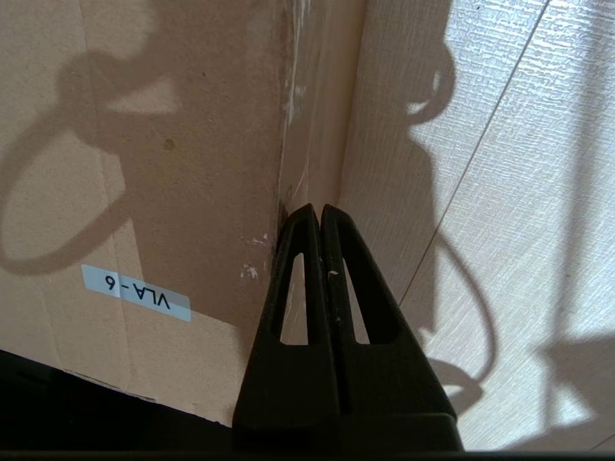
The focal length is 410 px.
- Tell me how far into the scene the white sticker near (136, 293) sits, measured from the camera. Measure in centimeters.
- About 12.9cm.
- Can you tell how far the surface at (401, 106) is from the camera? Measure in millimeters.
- I'd estimate 230mm.
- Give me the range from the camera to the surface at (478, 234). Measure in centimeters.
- It's 26.5cm away.
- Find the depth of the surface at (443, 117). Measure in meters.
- 0.227m.
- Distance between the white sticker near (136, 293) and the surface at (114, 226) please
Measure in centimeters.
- About 2.4cm.
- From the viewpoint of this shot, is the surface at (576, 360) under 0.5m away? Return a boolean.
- true
